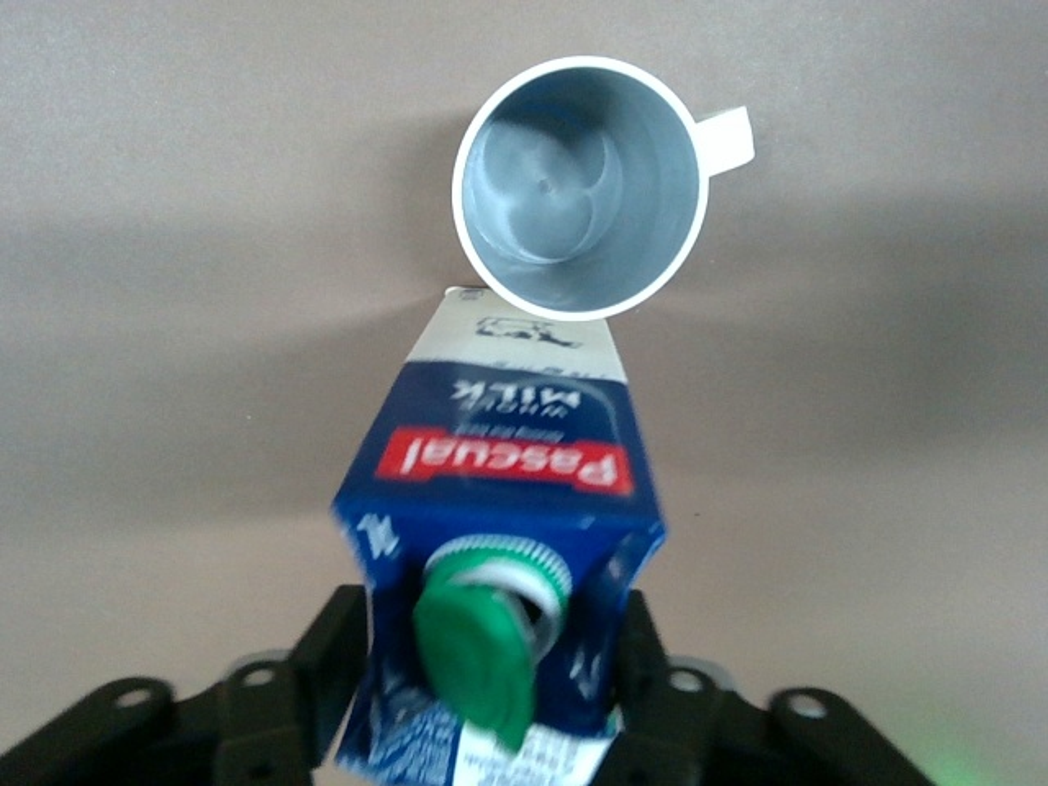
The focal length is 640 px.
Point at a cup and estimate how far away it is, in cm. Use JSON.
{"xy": [583, 164], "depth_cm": 28.6}
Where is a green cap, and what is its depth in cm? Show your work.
Location: (482, 645)
Edges: (457, 713), (513, 537)
Apparent span = √((513 - 457)² + (713 - 537)²) = 185 px
Physical span ≈ 3.7 cm
Distance from the camera = focal length × physical span / apparent span = 640 × 3.7 / 185 = 12.8 cm
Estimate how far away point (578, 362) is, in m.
0.193
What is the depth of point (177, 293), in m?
0.291
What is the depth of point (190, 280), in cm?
28.9
